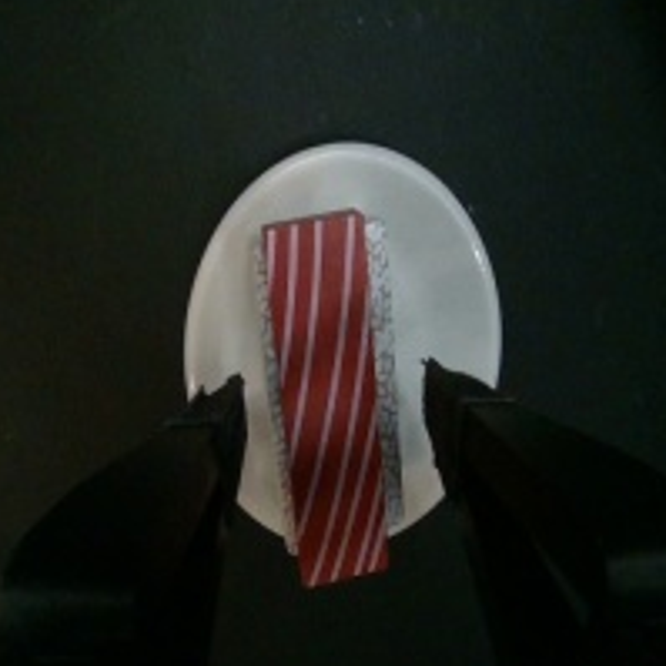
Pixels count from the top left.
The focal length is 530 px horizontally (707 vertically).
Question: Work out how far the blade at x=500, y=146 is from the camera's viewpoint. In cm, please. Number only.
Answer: not found

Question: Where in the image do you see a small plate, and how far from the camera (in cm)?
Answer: x=443, y=296, 21.9 centimetres

